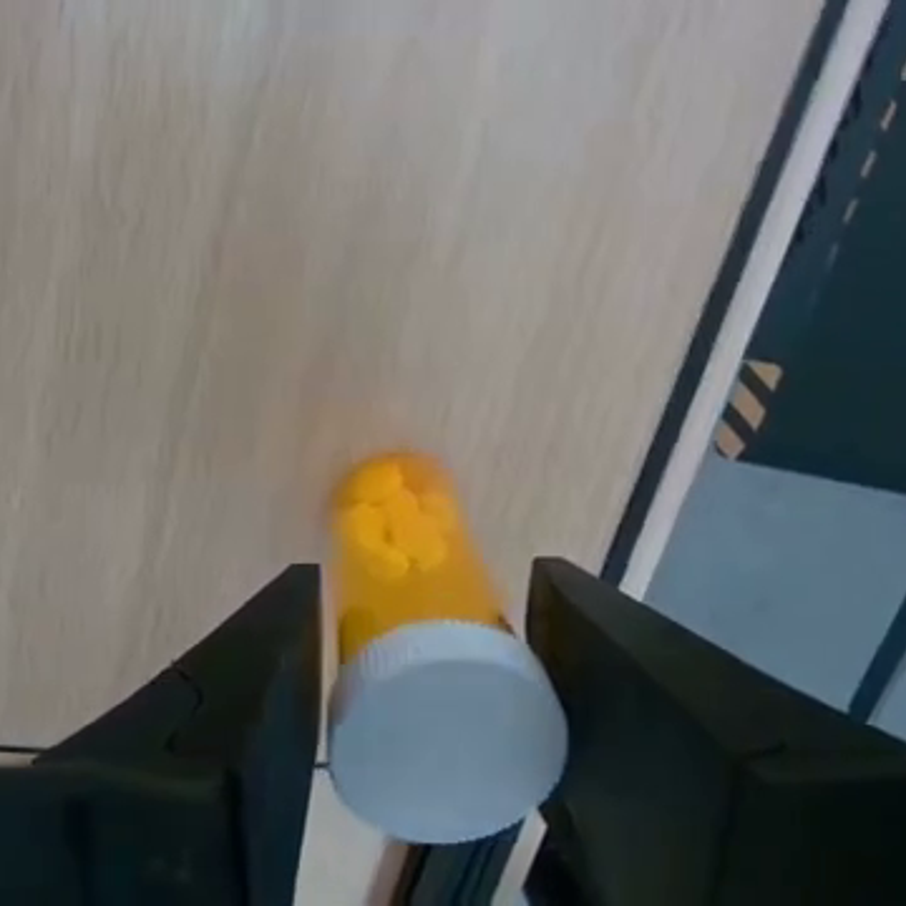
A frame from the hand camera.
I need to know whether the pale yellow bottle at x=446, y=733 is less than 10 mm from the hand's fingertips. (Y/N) N
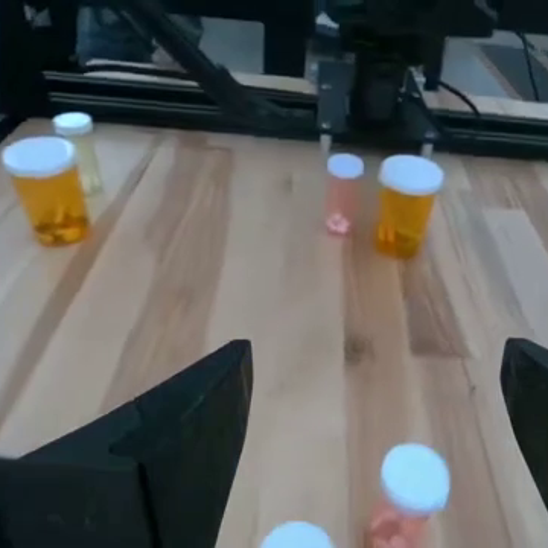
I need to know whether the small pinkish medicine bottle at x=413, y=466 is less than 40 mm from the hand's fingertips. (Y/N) N
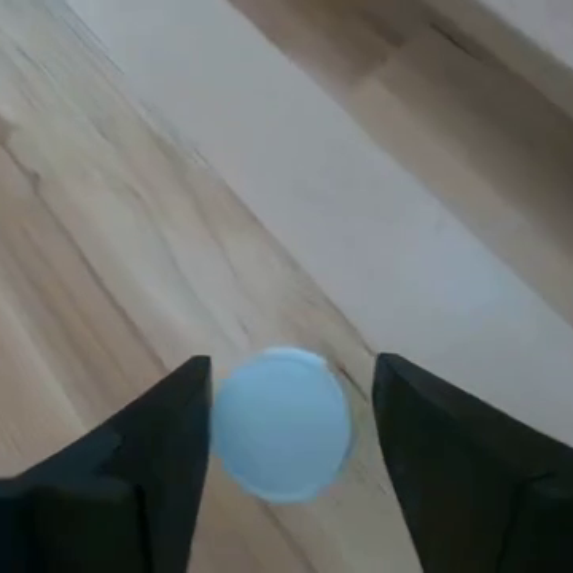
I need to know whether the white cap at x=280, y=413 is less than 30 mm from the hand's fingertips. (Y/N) Y
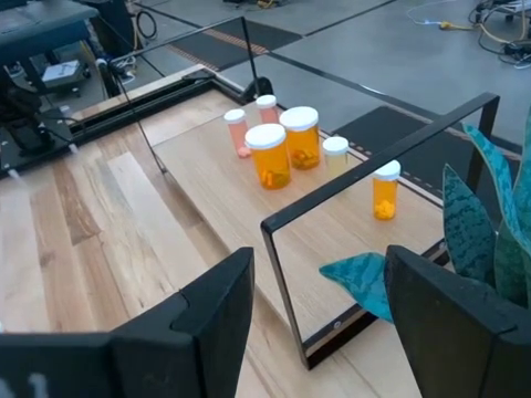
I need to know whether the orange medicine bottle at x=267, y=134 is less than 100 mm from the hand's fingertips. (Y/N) N
